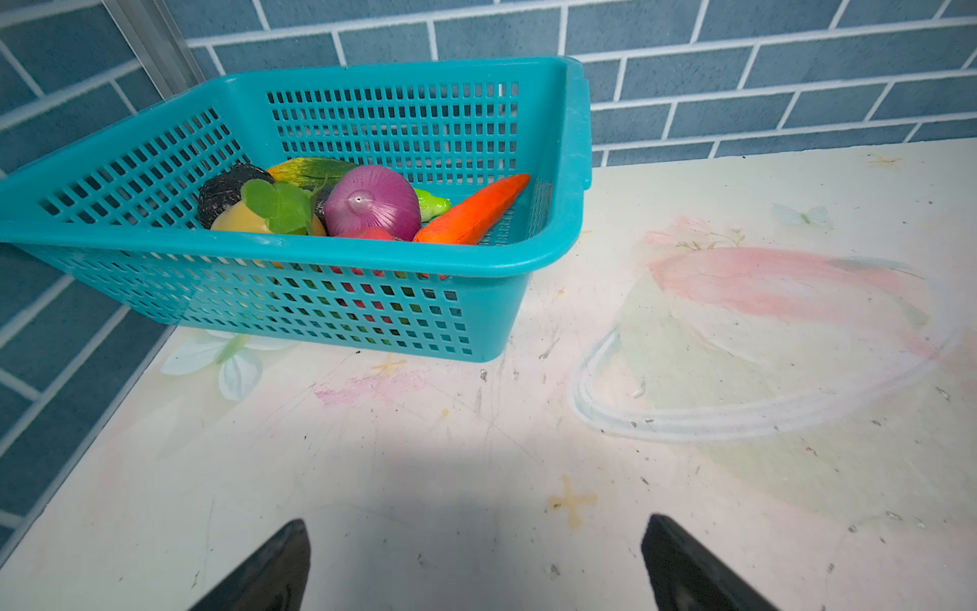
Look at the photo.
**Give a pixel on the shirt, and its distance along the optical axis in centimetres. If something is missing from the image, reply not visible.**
not visible

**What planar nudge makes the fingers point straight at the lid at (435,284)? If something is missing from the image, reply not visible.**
not visible

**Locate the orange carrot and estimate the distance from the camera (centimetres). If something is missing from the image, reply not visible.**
(471,212), 28.1 cm

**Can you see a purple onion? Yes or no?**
yes

